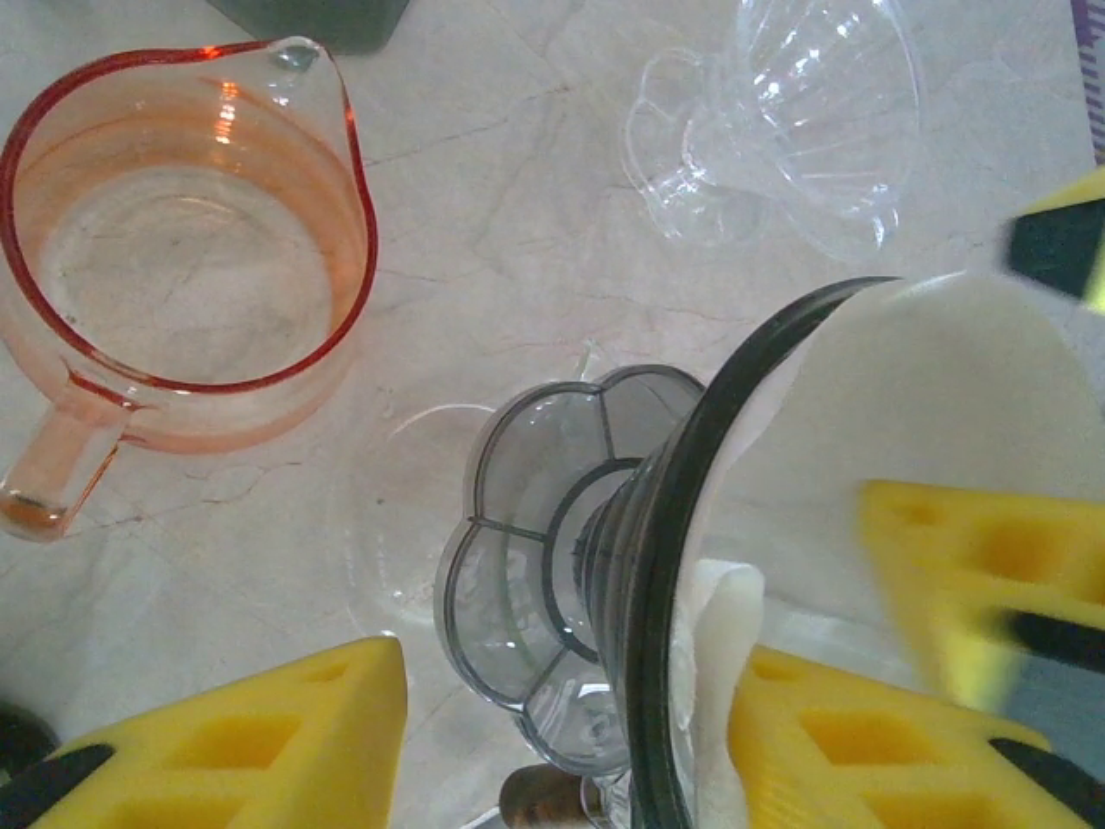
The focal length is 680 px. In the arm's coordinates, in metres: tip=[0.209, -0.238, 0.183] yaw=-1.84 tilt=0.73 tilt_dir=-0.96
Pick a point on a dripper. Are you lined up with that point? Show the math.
Dripper: at (665, 572)
Spot straight below the gripper: (548, 673)
Offset right in the picture ≈ 0.003 m
Offset up in the picture ≈ 0.015 m
Picture right, in the arm's axes = (cos(yaw), sin(yaw)) = (cos(-1.84), sin(-1.84)) = (-0.266, -0.964)
Picture up, in the arm's axes = (-sin(yaw), cos(yaw)) = (0.964, -0.266)
Move = offset right × picture right + offset up × picture up = 0.003 × (-0.266, -0.964) + 0.015 × (0.964, -0.266) = (0.014, -0.007) m
Goal = tip + move = (0.209, -0.238) + (0.014, -0.007) = (0.223, -0.245) m
Distance to move = √(0.014² + (-0.007)²) = 0.016 m
Lined up (within 0.02 m)? 0.016 < 0.02, so yes
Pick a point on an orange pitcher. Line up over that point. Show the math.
Orange pitcher: at (175, 259)
Spot straight below the gripper: (548, 673)
Offset right in the picture ≈ -0.045 m
Offset up in the picture ≈ 0.098 m
Picture right, in the arm's axes = (cos(yaw), sin(yaw)) = (cos(-1.84), sin(-1.84)) = (-0.266, -0.964)
Picture up, in the arm's axes = (-sin(yaw), cos(yaw)) = (0.964, -0.266)
Move = offset right × picture right + offset up × picture up = -0.045 × (-0.266, -0.964) + 0.098 × (0.964, -0.266) = (0.106, 0.017) m
Goal = tip + move = (0.209, -0.238) + (0.106, 0.017) = (0.315, -0.221) m
Distance to move = √(0.106² + 0.017²) = 0.107 m
Already lined up (within 0.02 m)? 0.107 ≥ 0.02, so no
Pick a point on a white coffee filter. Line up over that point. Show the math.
White coffee filter: at (915, 417)
Spot straight below the gripper: (548, 673)
Offset right in the picture ≈ 0.072 m
Offset up in the picture ≈ 0.037 m
Picture right, in the arm's axes = (cos(yaw), sin(yaw)) = (cos(-1.84), sin(-1.84)) = (-0.266, -0.964)
Picture up, in the arm's axes = (-sin(yaw), cos(yaw)) = (0.964, -0.266)
Move = offset right × picture right + offset up × picture up = 0.072 × (-0.266, -0.964) + 0.037 × (0.964, -0.266) = (0.017, -0.079) m
Goal = tip + move = (0.209, -0.238) + (0.017, -0.079) = (0.226, -0.317) m
Distance to move = √(0.017² + (-0.079)²) = 0.081 m
Already lined up (within 0.02 m)? 0.081 ≥ 0.02, so no
